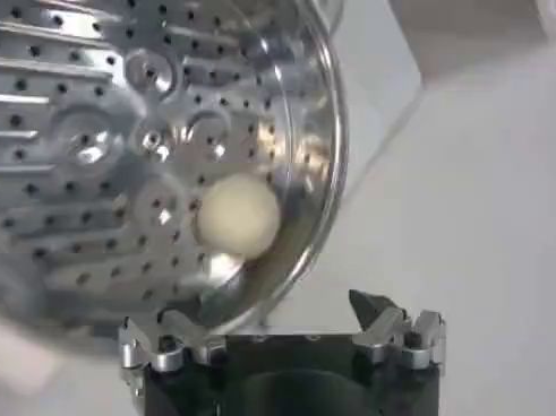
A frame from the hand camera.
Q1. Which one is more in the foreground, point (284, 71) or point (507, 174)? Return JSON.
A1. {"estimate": "point (284, 71)"}

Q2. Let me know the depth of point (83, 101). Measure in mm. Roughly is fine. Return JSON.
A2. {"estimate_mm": 262}

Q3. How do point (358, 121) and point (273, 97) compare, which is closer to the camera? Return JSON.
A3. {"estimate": "point (273, 97)"}

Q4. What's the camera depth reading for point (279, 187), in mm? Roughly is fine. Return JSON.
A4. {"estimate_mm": 350}

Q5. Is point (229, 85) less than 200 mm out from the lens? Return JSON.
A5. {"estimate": false}

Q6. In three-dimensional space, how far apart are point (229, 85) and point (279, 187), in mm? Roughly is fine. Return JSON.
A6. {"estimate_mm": 102}

